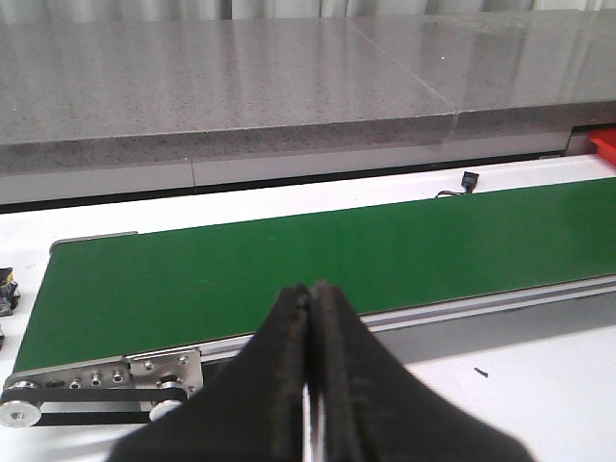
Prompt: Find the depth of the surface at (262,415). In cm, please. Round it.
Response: 6cm

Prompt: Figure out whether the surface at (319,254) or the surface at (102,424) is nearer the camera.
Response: The surface at (102,424)

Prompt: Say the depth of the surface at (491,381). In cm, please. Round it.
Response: 41cm

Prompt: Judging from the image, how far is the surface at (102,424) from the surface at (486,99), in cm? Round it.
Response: 64cm

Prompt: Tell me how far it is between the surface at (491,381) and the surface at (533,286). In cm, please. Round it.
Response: 9cm

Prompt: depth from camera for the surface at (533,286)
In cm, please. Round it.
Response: 41cm

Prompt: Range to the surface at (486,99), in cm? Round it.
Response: 72cm

